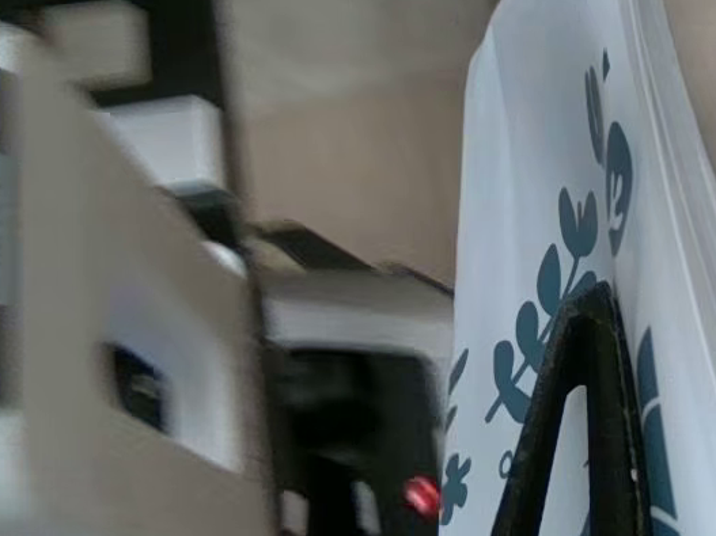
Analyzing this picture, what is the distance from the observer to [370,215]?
1174mm

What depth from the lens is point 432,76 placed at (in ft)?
4.047

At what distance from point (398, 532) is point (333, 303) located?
22.4 centimetres

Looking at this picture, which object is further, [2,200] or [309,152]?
[309,152]

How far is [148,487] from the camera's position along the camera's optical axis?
29.4 cm

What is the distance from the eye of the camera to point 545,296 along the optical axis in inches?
5.60

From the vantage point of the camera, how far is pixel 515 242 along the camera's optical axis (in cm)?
15.3

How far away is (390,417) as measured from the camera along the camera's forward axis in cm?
79.4

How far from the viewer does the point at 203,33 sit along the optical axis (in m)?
0.537

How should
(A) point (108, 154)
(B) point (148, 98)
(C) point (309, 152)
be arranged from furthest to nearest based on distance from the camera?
(C) point (309, 152) > (B) point (148, 98) > (A) point (108, 154)

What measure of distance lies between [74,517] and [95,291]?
72mm

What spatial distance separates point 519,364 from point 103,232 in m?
0.195

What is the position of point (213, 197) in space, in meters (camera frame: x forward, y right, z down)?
(0.496, -0.072, -0.036)

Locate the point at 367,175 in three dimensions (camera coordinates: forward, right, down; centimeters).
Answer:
(119.7, 2.0, -12.1)

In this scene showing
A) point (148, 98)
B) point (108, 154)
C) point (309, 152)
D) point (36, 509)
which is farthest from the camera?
point (309, 152)

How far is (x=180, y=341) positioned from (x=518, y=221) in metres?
0.275

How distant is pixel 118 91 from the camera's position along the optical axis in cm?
53.2

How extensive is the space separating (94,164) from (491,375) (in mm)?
190

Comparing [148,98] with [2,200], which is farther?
[148,98]

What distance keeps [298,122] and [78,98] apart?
96.2 centimetres

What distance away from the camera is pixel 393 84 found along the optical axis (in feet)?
4.076

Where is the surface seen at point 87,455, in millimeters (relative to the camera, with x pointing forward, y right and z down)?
(254, -71, 51)
